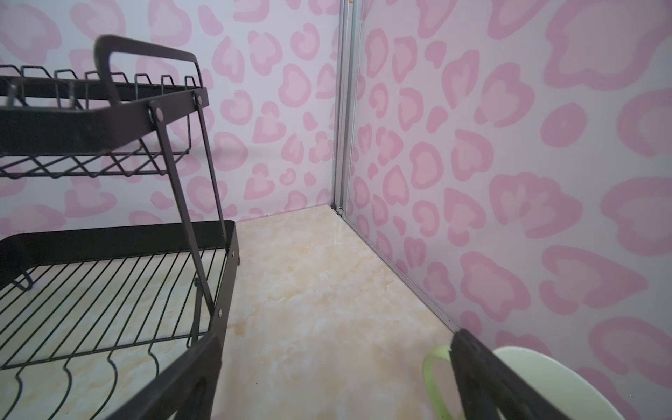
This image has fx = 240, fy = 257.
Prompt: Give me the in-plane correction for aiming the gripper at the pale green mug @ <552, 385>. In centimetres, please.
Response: 15.8 centimetres to the right / 9.4 centimetres down

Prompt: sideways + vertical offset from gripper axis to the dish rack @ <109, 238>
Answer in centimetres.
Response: 32.5 centimetres to the left / 9.5 centimetres down

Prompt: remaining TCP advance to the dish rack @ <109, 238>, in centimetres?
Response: approximately 22.0 centimetres

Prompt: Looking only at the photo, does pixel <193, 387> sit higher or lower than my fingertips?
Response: lower

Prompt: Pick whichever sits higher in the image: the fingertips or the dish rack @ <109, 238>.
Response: the dish rack @ <109, 238>

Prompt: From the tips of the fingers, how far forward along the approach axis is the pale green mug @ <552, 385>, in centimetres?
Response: approximately 3.8 centimetres

